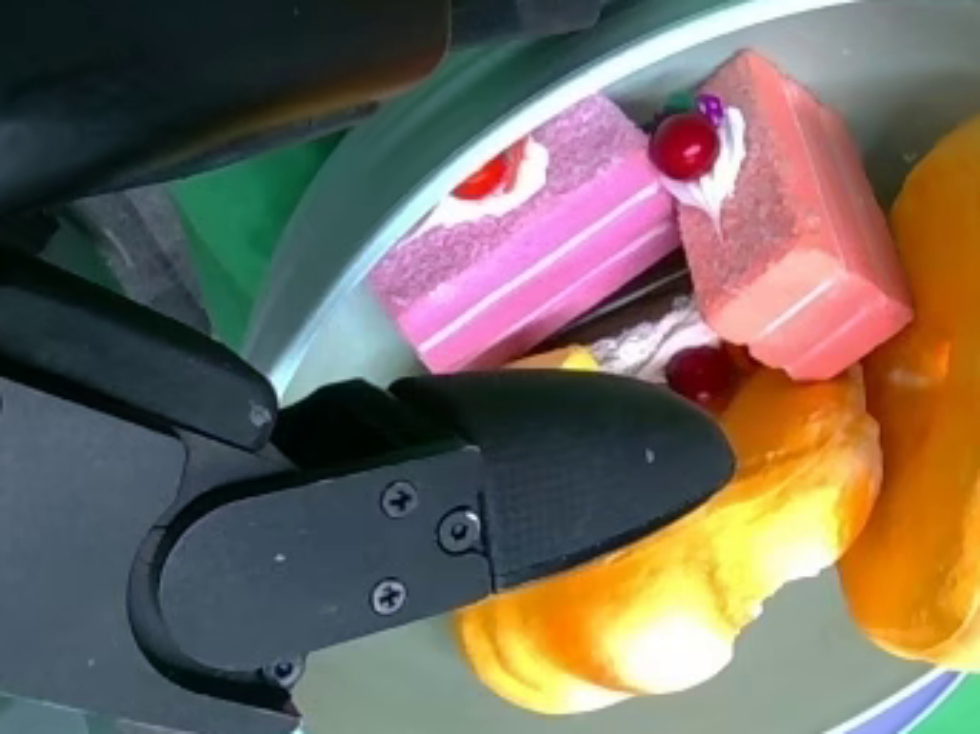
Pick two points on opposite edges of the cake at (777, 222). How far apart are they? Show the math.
True size ≈ 6.3 cm
Edges: (725, 65), (828, 376)
Size in pixels = √((828 − 725)² + (376 − 65)²) = 328 px
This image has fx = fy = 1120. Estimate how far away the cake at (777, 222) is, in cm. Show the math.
Depth = focal length × true size ÷ size in pixels = 1120 × 6.3 ÷ 328 = 21.5 cm
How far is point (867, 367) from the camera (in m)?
0.23
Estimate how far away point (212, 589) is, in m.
0.12
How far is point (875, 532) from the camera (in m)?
0.22
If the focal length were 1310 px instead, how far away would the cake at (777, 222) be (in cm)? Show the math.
Depth = focal length × true size ÷ size in pixels = 1310 × 6.3 ÷ 328 = 25.2 cm
